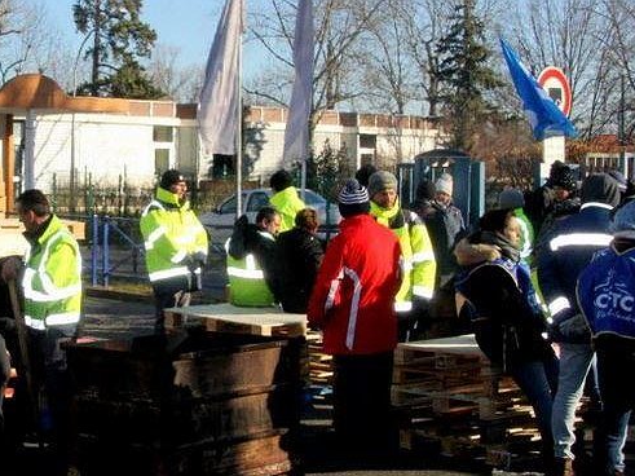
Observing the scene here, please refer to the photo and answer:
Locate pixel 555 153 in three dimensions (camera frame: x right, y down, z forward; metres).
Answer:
(2.61, -0.93, 14.65)

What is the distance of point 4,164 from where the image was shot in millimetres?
18607

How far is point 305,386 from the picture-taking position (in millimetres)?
10596

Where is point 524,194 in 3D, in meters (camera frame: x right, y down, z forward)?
(1.82, -0.38, 11.73)

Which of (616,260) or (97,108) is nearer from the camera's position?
(616,260)

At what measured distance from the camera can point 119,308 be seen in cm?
1968

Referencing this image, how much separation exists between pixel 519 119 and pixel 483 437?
40.1 metres

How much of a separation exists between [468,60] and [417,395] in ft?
143

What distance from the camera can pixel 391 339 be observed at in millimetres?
8885

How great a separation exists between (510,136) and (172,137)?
25.2 meters

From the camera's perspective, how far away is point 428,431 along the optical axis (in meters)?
9.22

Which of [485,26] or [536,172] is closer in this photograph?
[536,172]

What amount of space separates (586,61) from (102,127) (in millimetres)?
29701

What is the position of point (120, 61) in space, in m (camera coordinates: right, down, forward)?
(-10.45, -9.39, 71.27)

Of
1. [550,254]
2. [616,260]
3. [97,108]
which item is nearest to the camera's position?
[616,260]

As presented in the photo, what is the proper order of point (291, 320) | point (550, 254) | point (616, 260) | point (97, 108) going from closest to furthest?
1. point (616, 260)
2. point (550, 254)
3. point (291, 320)
4. point (97, 108)

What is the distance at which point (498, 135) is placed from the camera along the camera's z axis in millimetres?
48197

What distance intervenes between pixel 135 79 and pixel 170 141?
5.10m

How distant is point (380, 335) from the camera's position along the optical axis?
8808 millimetres

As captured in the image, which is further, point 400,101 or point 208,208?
point 400,101

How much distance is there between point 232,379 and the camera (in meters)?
7.23

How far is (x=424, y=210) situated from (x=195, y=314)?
2.17 metres

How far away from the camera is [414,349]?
930cm
